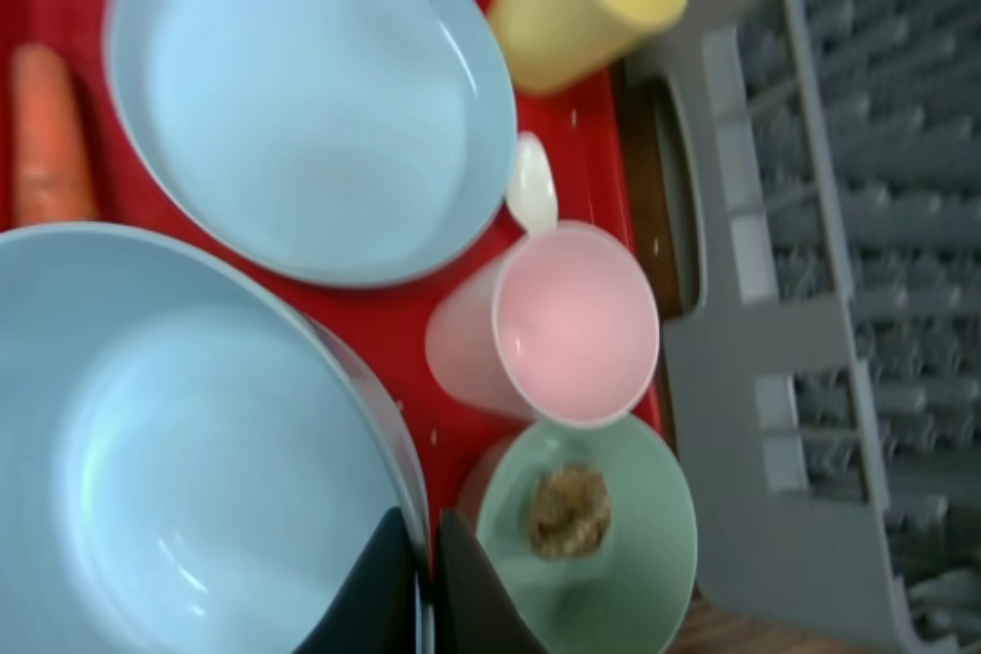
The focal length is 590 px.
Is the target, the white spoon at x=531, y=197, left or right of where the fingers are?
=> right
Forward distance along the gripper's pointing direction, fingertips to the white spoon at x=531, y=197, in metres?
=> 0.236 metres
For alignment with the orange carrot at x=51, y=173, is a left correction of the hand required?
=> yes
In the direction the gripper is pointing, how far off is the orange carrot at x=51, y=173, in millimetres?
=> 140 millimetres
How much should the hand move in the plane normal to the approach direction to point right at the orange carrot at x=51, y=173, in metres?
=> left by 0.134 metres; up by 0.031 metres
